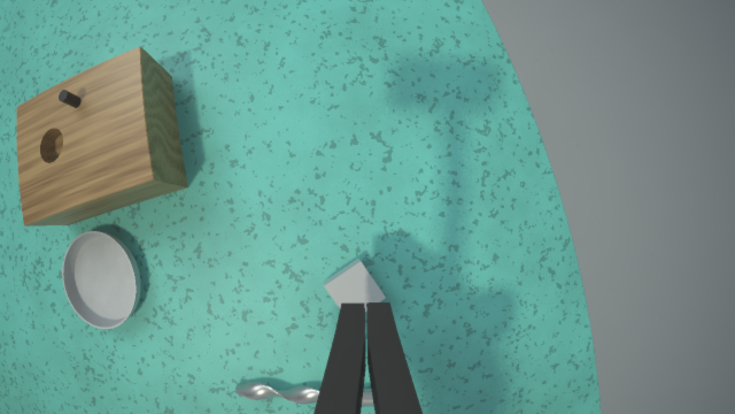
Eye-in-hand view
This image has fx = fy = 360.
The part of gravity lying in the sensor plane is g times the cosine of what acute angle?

Around 83 degrees

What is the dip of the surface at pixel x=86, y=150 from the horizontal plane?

Around 0 degrees

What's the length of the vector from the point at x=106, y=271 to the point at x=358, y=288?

Around 165 millimeters

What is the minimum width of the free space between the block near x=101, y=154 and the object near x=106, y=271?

Around 10 millimeters

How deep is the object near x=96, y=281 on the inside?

Around 10 millimeters

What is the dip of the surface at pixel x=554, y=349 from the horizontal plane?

Around 0 degrees

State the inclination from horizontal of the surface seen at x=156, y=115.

Around 90 degrees

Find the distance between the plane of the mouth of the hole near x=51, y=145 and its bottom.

Around 12 millimeters

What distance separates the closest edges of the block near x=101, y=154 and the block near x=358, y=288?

Around 100 millimeters

